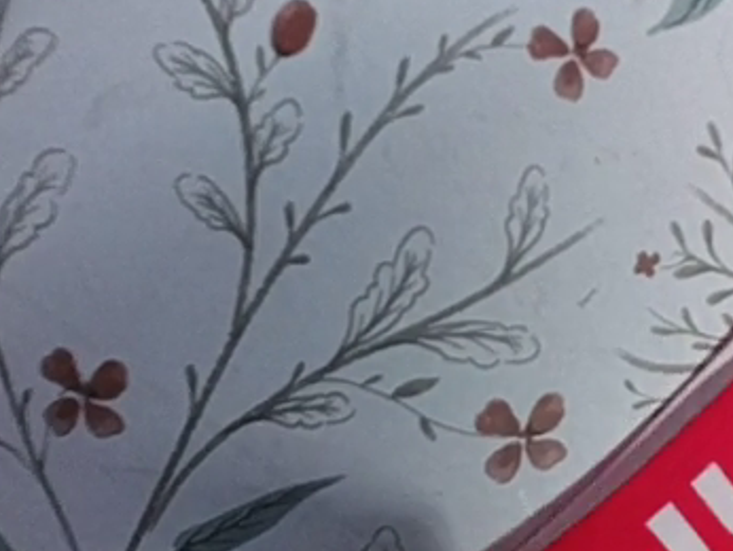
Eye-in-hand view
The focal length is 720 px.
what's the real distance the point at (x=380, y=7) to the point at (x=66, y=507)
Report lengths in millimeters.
84 mm
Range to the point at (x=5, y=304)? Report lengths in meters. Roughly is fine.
0.09 m
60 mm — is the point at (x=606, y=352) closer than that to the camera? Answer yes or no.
no
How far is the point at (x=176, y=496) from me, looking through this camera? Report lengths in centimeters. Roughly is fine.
10 cm
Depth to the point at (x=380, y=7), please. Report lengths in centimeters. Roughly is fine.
9 cm
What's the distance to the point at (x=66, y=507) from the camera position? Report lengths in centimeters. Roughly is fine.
10 cm
